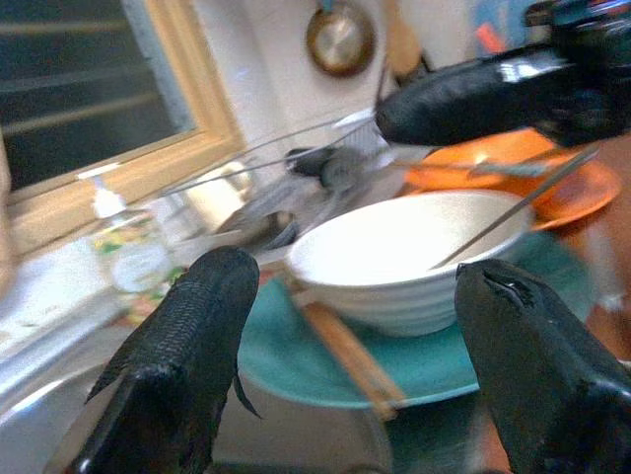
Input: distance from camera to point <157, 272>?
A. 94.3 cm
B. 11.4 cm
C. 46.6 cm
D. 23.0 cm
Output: C
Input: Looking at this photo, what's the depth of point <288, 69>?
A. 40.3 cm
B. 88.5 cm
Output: B
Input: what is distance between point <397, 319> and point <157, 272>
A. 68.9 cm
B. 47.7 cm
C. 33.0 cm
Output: C
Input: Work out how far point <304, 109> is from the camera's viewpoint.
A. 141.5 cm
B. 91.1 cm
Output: B
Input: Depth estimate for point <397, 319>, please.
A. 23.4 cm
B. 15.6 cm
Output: A
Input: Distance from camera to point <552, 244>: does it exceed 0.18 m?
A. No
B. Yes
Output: B
